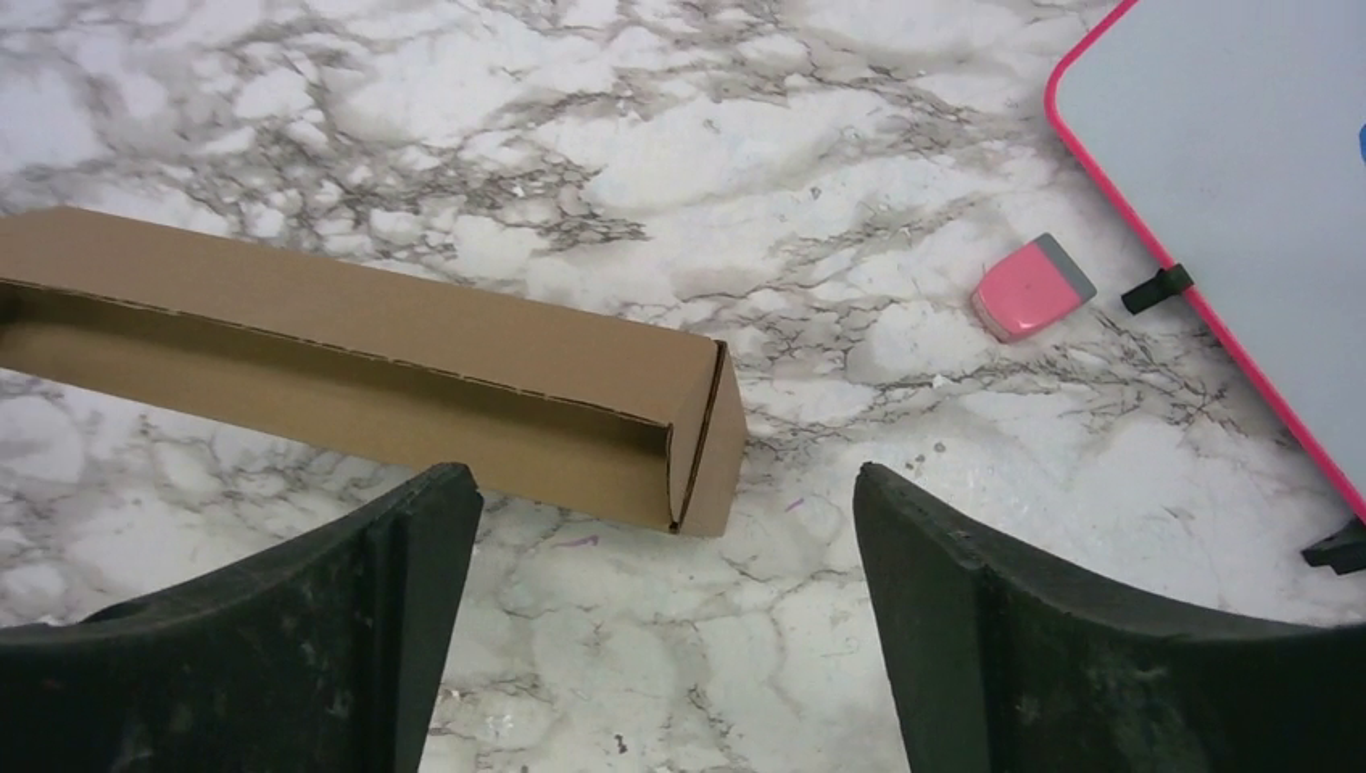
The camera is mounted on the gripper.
Suppose the fingers open to 9.5 cm. Is the pink eraser too wide to slip between them? Answer in JSON.
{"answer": false}

In the wrist camera image, does the pink eraser need to be moved right or left to be at the cardboard at [211, 347]? Answer in JSON.
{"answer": "left"}

From where the camera sits, is the pink eraser closer or farther than the cardboard at [211, 347]? Answer in JSON.
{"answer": "farther"}

